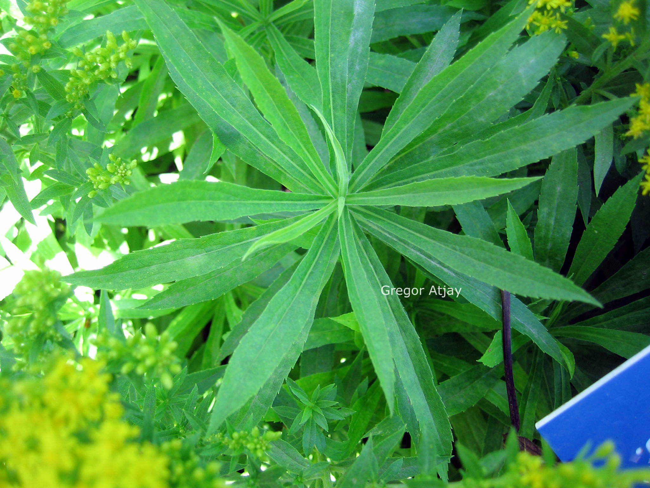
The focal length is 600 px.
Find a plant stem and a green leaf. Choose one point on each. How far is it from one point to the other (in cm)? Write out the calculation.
Plant stem: pixel (509, 360), depth ~ 27.2 cm
Green leaf: pixel (513, 145), depth ~ 25.2 cm
Gap in the image plane ~ 9.3 cm
Depth gap = 27.2 - 25.2 = 2.0 cm
Straight-line distance = sqrt(gap in the image plane**2 + depth gap**2) = sqrt(9.3**2 + 2.0**2) = 9.5 cm
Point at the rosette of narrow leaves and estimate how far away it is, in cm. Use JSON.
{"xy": [313, 414], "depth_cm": 27.5}
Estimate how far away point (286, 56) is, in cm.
33.9
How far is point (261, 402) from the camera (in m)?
0.277
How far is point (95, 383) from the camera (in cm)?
18.4
